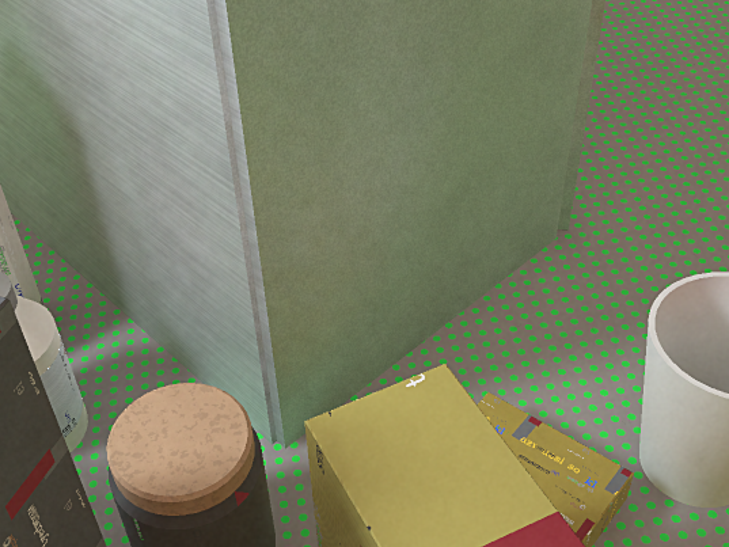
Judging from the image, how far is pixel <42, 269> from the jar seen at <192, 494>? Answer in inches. The estimated distance from the jar seen at <192, 494> to pixel <42, 269> is 12.4 inches.
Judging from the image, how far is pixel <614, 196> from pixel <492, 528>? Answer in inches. The estimated distance from pixel <492, 528> to pixel <614, 196> is 16.6 inches.
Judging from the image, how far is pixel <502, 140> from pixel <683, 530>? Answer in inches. The estimated distance from pixel <683, 530> to pixel <502, 140> is 9.3 inches.
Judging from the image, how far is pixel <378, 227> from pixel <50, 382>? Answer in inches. The estimated distance from pixel <50, 382> to pixel <378, 227> is 7.9 inches.
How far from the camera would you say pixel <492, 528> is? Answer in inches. The photo places pixel <492, 528> at a depth of 14.4 inches.
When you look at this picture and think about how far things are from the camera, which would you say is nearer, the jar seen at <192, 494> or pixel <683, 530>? For the jar seen at <192, 494> versus pixel <683, 530>, closer to the camera is the jar seen at <192, 494>.
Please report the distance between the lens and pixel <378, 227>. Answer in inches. The estimated depth of pixel <378, 227> from the camera is 21.1 inches.
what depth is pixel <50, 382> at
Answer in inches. The z-distance from the camera to pixel <50, 382> is 21.3 inches.
